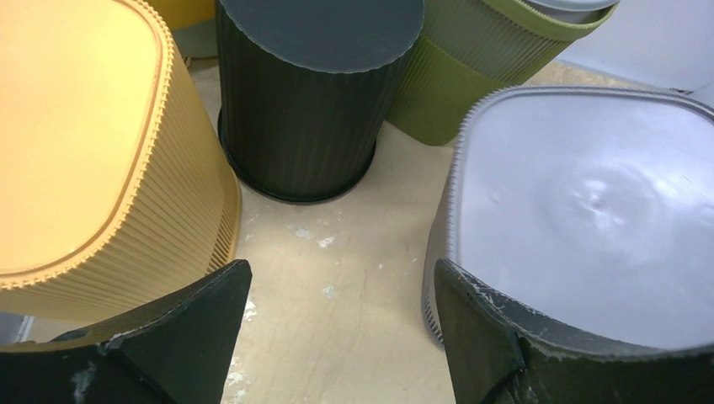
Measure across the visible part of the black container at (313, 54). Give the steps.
True size ≈ 18.4 cm
Opposite edges: (222, 101), (391, 101)
Size in pixels = 391 - 222 = 169 px
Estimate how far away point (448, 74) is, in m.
0.422
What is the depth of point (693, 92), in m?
0.837
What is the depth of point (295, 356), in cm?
47.1
